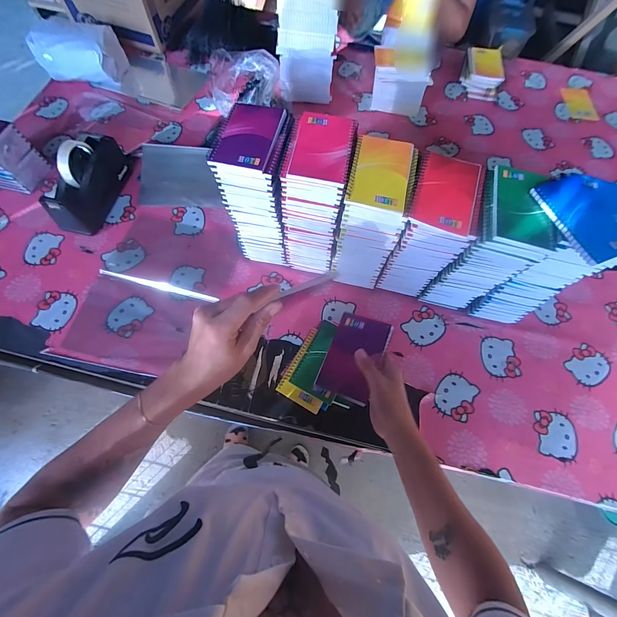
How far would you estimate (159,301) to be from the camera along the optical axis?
625mm

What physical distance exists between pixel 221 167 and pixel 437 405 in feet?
1.764

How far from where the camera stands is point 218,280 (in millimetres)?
652

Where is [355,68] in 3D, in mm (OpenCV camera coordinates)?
(145, -748, 969)

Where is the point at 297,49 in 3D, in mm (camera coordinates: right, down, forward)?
(-26, -633, 761)

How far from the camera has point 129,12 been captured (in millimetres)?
880

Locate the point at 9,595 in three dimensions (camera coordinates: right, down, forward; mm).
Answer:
(-172, 165, 179)

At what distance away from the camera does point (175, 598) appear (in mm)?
181

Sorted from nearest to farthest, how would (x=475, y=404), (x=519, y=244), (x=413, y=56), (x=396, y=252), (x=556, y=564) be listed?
1. (x=519, y=244)
2. (x=396, y=252)
3. (x=475, y=404)
4. (x=413, y=56)
5. (x=556, y=564)

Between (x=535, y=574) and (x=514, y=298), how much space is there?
130.5 centimetres

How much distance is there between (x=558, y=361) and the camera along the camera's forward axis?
2.012 feet

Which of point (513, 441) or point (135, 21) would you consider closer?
point (513, 441)

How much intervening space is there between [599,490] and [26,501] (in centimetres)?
80.7

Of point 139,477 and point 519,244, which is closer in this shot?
point 519,244

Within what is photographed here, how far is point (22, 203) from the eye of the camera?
718mm

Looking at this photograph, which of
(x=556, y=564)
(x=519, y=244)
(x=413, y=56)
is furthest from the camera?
(x=556, y=564)

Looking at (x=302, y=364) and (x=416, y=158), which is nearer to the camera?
(x=416, y=158)

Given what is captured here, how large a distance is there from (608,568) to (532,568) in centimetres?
38.9

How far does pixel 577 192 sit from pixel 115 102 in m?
1.090

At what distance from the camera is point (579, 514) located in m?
1.338

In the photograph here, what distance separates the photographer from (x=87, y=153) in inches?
25.54

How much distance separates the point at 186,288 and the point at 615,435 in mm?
862

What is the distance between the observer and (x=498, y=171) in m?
0.458
